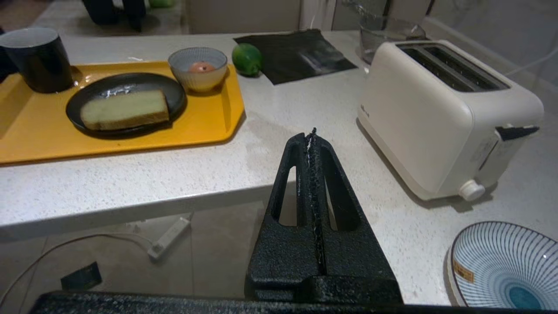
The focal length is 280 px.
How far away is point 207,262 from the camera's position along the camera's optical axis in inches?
45.60

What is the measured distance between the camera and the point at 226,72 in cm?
60.0

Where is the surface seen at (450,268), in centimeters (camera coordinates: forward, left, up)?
(32.3, -19.7, -12.9)

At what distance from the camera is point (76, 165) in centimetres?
42.2

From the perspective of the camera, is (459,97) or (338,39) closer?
(459,97)

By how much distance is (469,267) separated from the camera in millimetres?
340

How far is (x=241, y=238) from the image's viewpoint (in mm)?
1248

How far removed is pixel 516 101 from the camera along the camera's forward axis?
0.333 m

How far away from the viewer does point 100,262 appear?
112.8 cm

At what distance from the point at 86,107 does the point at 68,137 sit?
0.189ft

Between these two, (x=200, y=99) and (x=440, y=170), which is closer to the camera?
(x=440, y=170)

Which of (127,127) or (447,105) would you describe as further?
(127,127)

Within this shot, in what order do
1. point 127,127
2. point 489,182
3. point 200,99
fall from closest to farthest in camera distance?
point 489,182 → point 127,127 → point 200,99

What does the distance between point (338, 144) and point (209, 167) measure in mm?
226

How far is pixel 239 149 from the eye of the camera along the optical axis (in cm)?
47.4

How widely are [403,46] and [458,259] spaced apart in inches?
12.45

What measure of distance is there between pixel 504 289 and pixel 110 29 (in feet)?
11.330

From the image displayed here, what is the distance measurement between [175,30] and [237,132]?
274.9 centimetres

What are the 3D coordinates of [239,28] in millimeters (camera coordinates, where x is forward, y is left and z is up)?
(2101, 309, 969)

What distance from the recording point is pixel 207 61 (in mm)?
600

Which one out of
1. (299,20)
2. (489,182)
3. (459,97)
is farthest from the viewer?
(299,20)

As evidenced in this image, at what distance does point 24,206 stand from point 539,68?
103.3 centimetres

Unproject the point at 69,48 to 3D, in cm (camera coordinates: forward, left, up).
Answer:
(68.2, 51.8, 26.7)
